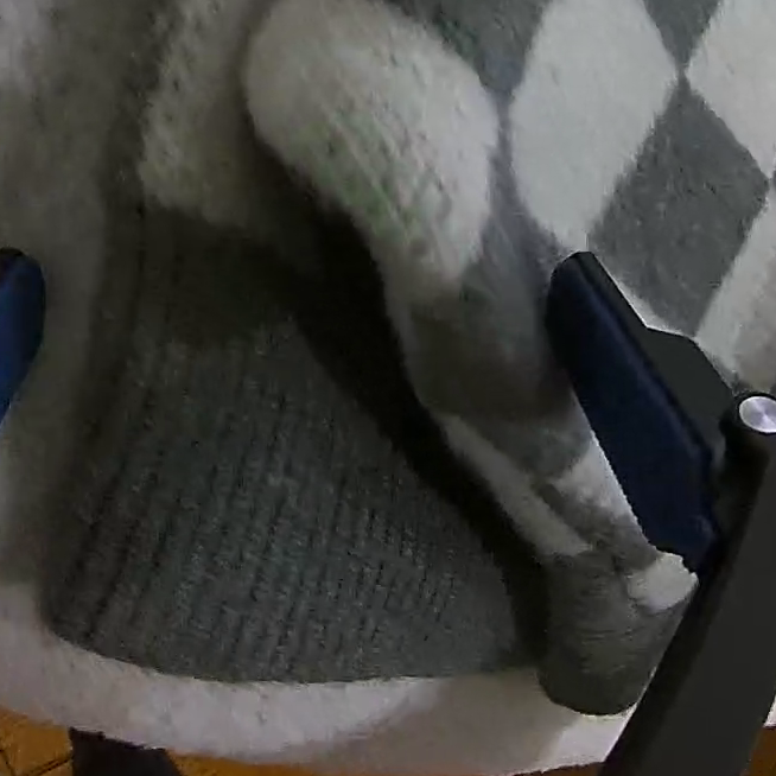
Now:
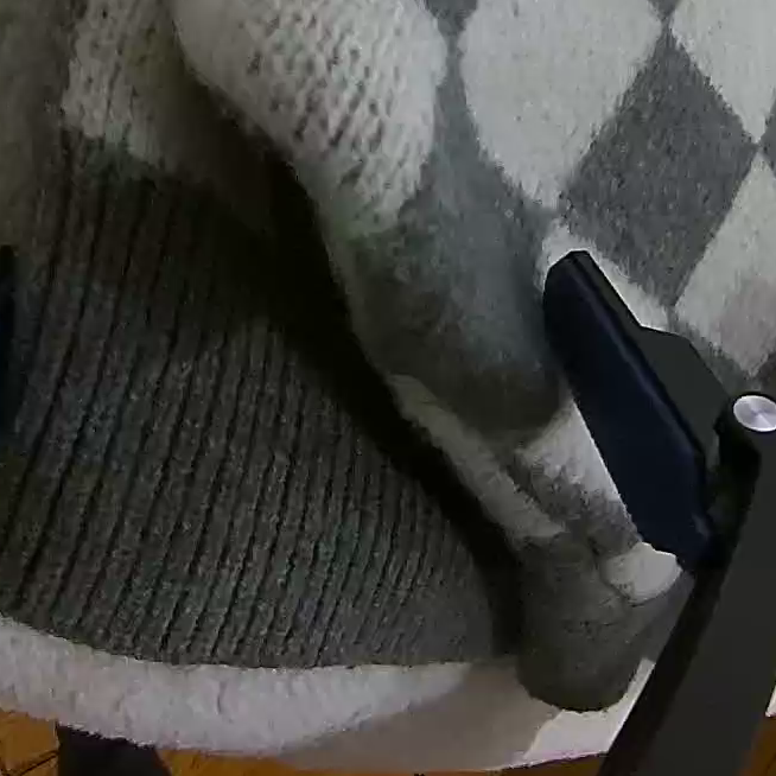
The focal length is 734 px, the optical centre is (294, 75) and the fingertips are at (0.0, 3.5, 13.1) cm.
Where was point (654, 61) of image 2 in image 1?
[671, 107]
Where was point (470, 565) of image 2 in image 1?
[499, 581]
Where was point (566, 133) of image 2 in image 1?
[593, 183]
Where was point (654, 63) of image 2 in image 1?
[671, 109]
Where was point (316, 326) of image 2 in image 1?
[368, 370]
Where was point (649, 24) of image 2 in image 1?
[668, 73]
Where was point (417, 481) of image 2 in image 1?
[453, 505]
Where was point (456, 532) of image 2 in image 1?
[486, 550]
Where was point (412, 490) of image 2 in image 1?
[448, 514]
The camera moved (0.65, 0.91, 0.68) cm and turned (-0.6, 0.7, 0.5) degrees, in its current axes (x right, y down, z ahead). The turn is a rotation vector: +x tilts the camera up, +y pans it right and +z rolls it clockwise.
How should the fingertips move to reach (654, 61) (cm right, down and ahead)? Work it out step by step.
In image 1: (671, 107)
Lens distortion: too large to triangulate
Depth: about 12.7 cm
Right of the camera: about 6.8 cm
Down from the camera: about -0.3 cm
Offset = (right, down, depth) - fingertips = (6.8, -0.3, 12.7) - (0.0, 3.5, 13.1) = (6.8, -3.8, -0.4) cm
If I closed now, would that point be between the fingertips? no
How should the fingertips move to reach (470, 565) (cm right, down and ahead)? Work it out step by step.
In image 1: (499, 581)
Lens distortion: too large to triangulate
Depth: about 11.7 cm
Right of the camera: about 3.5 cm
Down from the camera: about 9.6 cm
Offset = (right, down, depth) - fingertips = (3.5, 9.6, 11.7) - (0.0, 3.5, 13.1) = (3.5, 6.1, -1.4) cm
If I closed now, would that point be between the fingertips? no
